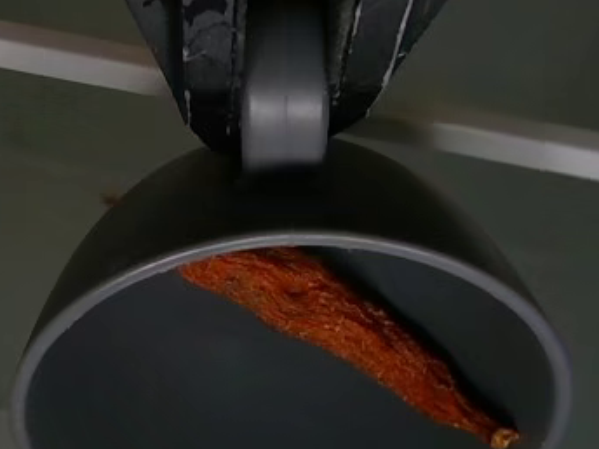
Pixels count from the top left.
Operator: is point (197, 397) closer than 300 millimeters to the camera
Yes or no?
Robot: yes
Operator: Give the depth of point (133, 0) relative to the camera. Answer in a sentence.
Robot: In this image, the depth of point (133, 0) is roughly 73 millimeters.
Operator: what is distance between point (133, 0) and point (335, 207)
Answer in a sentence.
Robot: Point (335, 207) lies at a distance from point (133, 0) of about 33 millimeters.
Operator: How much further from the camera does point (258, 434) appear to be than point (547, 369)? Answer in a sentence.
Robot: Point (258, 434) is farther from the camera than point (547, 369) by 56 millimeters.
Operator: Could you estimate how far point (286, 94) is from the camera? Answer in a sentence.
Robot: Point (286, 94) has a depth from the camera of 83 millimeters.
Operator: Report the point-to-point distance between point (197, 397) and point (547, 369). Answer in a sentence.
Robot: A straight line from point (197, 397) to point (547, 369) would be 83 millimeters long.
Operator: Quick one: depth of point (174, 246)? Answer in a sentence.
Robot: The camera is separated from point (174, 246) by 81 millimeters.
